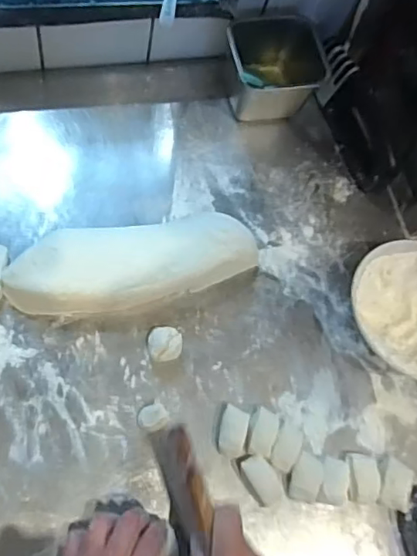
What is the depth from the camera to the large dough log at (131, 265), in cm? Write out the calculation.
Edges: (2, 281), (258, 252)
Actual size parallel to the image plane: about 29.4 cm
Size in the image = sqrt((258 - 2)^2 + (281 - 252)^2) = 258 px
Focal length: about 550 px
Depth = focal length * actual size / size in the image = 550 * 29.4 / 258 = 62.7 cm
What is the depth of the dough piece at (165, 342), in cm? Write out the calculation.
Edges: (164, 326), (164, 362)
Actual size parallel to the image plane: about 4.0 cm
Size in the image = 362 - 326 = 36 px
Depth = focal length * actual size / size in the image = 550 * 4.0 / 36 = 61.1 cm
